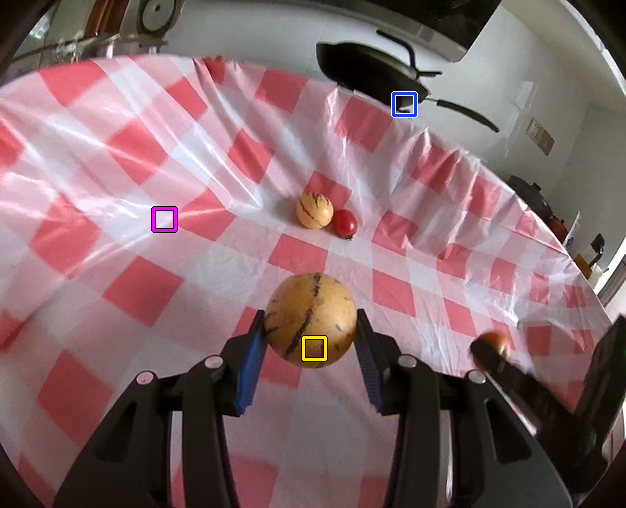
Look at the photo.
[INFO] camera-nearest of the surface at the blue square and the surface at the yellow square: The surface at the yellow square.
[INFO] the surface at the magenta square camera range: 211 millimeters.
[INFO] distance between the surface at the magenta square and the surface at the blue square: 557 millimeters.
